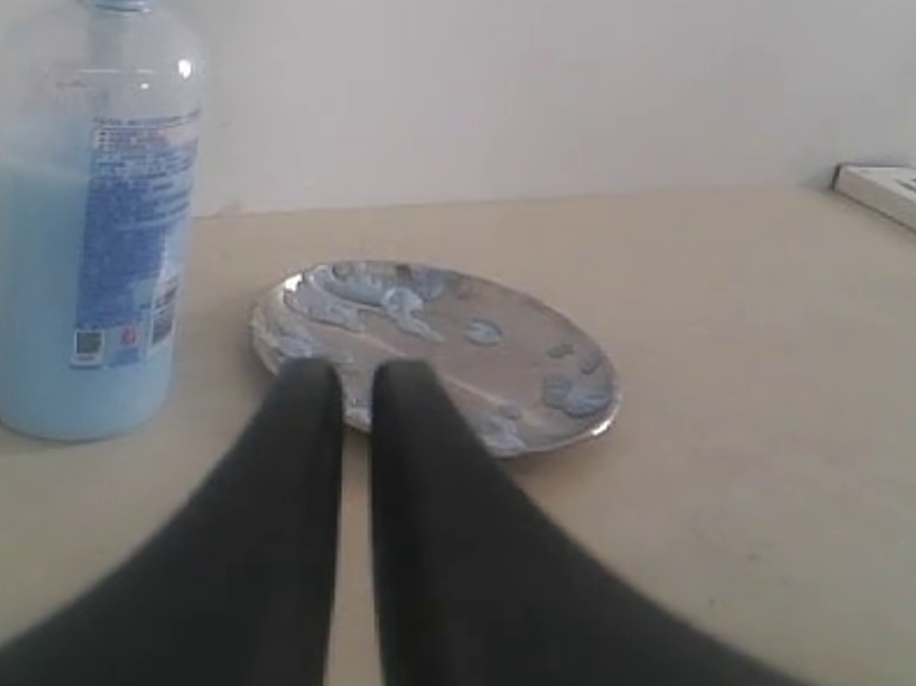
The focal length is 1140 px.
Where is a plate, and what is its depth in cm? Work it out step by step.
Location: (445, 345)
Endpoints: (251, 320), (619, 389)
Apparent size = √((619 − 251)² + (389 − 320)²) = 374 px
Actual size ≈ 20.2 cm
Depth = focal length × actual size ÷ apparent size = 1140 × 20.2 ÷ 374 = 61.6 cm
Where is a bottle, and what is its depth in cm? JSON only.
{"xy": [91, 254], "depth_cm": 49.4}
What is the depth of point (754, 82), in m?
1.004
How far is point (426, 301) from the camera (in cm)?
68.8
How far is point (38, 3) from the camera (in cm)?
67.5
